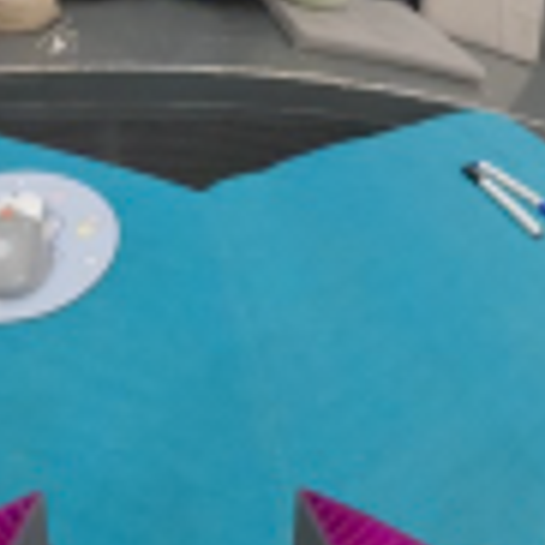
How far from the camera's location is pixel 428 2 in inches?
50.13

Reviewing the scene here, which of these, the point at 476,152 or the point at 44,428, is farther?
the point at 476,152

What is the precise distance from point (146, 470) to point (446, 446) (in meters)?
0.23

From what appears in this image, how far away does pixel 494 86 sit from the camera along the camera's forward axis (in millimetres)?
1100

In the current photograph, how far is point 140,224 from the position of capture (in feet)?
1.60

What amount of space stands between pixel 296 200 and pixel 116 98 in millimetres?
395

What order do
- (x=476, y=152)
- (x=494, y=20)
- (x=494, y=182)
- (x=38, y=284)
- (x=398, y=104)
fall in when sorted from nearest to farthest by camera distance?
(x=38, y=284)
(x=494, y=182)
(x=476, y=152)
(x=398, y=104)
(x=494, y=20)

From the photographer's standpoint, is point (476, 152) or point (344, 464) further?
point (476, 152)

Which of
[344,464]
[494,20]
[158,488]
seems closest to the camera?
[158,488]

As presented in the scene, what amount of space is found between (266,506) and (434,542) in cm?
12.7

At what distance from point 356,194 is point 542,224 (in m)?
0.30

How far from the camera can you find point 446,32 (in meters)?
1.33

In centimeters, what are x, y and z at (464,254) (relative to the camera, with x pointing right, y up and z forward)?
(22.0, 2.3, 57.0)

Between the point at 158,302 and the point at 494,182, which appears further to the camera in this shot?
the point at 494,182

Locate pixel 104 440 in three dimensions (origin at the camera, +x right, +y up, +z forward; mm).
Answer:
(-109, -112, 325)

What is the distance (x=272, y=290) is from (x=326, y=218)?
132 millimetres

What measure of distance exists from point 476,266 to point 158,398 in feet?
1.26

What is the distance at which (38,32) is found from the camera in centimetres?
82.1

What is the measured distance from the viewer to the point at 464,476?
14.53 inches

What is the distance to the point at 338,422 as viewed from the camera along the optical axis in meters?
0.38

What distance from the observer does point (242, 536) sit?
0.30 meters

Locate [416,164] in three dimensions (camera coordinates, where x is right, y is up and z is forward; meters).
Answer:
(0.202, 0.149, 0.698)

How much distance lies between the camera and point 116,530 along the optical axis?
0.929 ft
